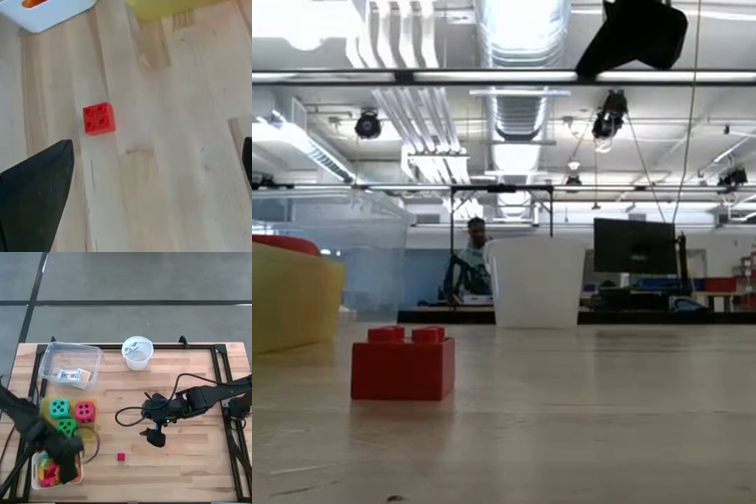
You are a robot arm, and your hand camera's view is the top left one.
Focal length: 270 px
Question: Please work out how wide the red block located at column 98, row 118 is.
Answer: 3.6 cm

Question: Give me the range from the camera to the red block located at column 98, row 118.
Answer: 31.9 cm

